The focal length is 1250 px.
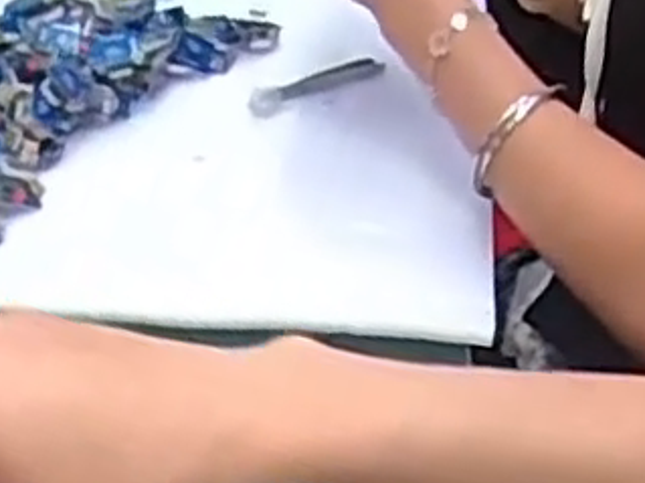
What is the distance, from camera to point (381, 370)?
37.6cm

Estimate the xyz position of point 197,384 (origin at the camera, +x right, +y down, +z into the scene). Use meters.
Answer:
(-0.035, 0.040, 0.347)

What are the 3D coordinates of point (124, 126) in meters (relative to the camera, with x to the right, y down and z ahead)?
(-0.110, -0.064, 0.694)

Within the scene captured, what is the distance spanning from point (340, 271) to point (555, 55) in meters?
0.40

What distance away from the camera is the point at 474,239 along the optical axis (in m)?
0.62

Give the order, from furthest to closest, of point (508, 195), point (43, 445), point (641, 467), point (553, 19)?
point (553, 19) → point (508, 195) → point (641, 467) → point (43, 445)

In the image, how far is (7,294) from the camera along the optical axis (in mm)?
569

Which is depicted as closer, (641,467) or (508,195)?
(641,467)

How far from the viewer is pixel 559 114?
581 mm

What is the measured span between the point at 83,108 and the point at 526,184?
252 mm

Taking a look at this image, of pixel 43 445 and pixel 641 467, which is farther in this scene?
pixel 641 467

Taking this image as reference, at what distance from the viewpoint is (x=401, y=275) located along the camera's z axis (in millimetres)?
603

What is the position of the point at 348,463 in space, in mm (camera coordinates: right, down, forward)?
(7, 62, 353)

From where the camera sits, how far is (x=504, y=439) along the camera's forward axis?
1.201 ft

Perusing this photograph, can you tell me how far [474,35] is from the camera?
59.6 cm

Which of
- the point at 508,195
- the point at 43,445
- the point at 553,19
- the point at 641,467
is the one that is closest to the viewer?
the point at 43,445

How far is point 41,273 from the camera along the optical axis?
0.58 metres

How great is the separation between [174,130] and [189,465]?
375 millimetres

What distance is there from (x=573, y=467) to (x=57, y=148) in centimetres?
37.3

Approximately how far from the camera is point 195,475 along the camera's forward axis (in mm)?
340

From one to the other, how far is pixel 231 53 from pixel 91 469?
0.48 metres

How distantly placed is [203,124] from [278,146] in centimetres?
4.7
